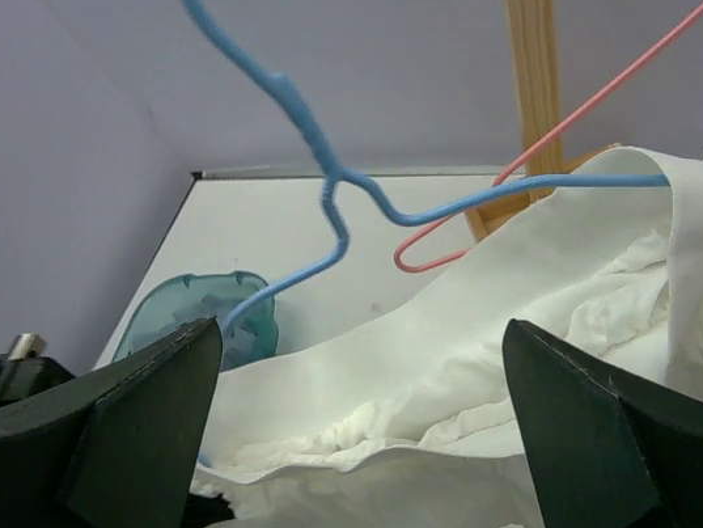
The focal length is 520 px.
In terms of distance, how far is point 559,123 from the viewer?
63.7cm

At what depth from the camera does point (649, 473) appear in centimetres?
7.0

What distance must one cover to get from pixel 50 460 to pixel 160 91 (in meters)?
0.989

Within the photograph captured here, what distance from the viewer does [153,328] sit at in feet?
2.685

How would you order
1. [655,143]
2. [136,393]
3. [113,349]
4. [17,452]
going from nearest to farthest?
[17,452] → [136,393] → [655,143] → [113,349]

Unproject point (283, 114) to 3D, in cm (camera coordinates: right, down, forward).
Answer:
(-12.1, -26.5, 91.2)

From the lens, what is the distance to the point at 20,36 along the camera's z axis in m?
0.800

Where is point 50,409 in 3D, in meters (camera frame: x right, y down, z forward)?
(-0.048, 0.023, 0.083)

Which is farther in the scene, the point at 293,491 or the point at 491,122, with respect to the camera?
the point at 491,122

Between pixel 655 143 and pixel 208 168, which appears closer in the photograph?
pixel 655 143

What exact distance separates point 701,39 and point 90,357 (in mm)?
1052

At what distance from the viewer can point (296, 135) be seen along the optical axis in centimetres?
95.1

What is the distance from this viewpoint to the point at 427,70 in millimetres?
748

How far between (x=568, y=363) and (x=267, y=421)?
171 mm

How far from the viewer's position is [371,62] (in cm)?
76.4

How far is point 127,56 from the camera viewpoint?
2.924 feet

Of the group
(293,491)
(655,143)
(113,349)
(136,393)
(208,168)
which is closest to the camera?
(136,393)

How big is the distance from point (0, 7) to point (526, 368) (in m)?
0.957

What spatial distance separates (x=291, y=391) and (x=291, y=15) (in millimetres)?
642

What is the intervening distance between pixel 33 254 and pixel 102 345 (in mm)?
217

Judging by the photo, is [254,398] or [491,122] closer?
[254,398]

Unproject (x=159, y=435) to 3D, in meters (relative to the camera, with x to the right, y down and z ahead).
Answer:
(-0.040, 0.036, 0.108)

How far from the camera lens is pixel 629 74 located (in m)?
0.640
